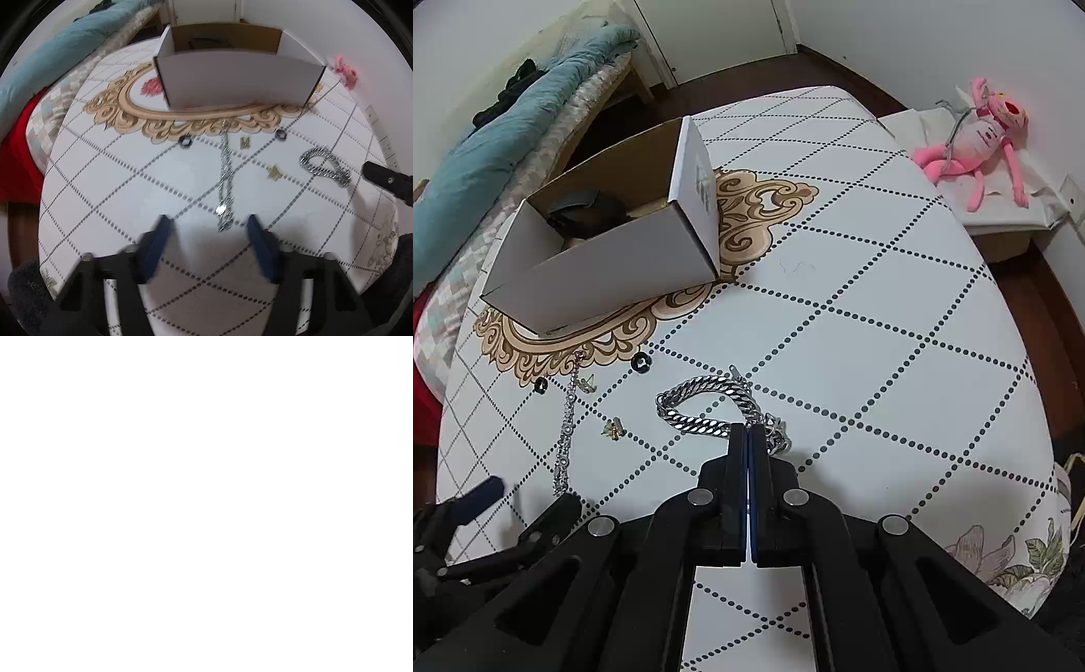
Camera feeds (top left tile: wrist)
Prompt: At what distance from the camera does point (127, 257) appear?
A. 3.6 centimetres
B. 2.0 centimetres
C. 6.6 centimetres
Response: C.

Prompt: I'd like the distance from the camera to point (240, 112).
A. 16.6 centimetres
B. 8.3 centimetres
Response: A.

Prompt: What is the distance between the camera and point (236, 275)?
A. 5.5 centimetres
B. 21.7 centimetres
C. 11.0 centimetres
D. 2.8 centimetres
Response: C.

